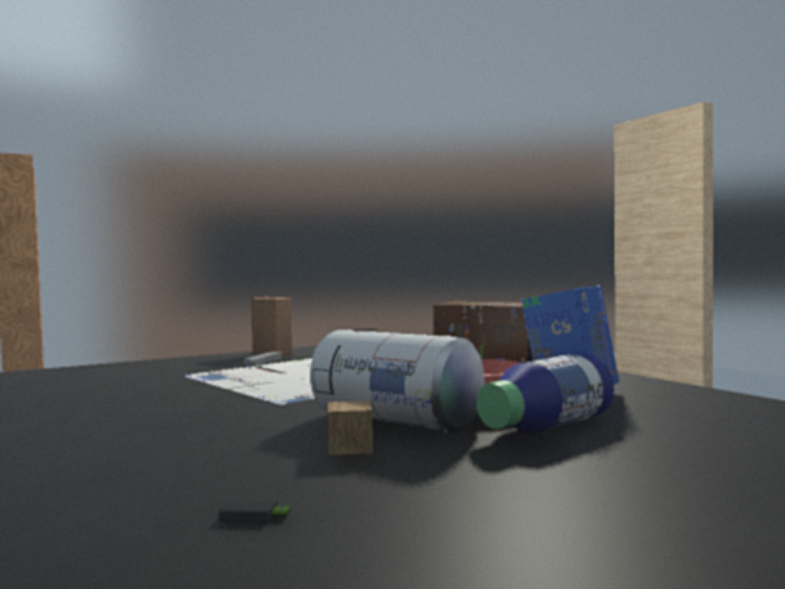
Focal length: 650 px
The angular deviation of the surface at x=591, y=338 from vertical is 10 deg.
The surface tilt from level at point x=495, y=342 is 90 deg.
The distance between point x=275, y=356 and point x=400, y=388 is 41cm.
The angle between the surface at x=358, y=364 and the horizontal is 66 deg.
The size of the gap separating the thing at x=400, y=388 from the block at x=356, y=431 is 2cm.
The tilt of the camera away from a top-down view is 87 deg.
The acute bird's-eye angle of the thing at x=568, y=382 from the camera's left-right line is 40 deg.
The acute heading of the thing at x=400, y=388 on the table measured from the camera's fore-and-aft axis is 52 deg.
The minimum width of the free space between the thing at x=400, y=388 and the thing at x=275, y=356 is 27cm.
